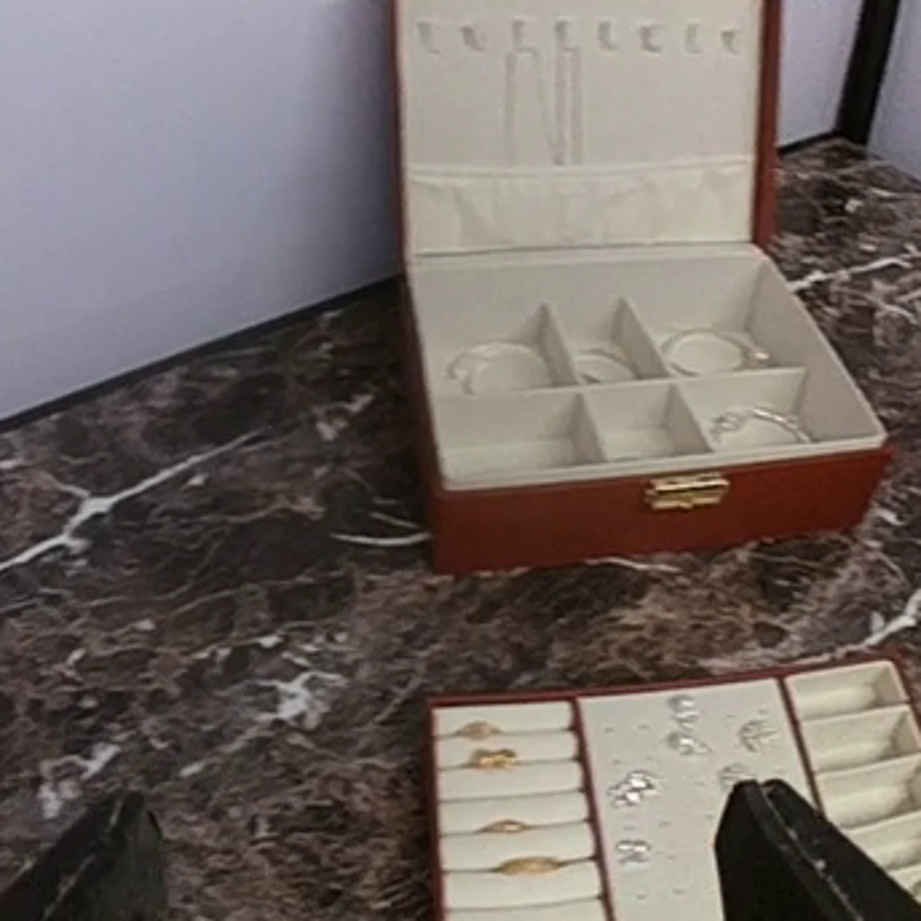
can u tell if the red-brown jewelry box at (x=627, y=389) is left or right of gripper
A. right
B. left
A
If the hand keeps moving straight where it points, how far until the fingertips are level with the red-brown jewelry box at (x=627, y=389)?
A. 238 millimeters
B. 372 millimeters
B
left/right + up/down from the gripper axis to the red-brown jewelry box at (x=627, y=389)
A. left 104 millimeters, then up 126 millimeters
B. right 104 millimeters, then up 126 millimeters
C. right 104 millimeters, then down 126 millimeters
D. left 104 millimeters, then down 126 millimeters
C
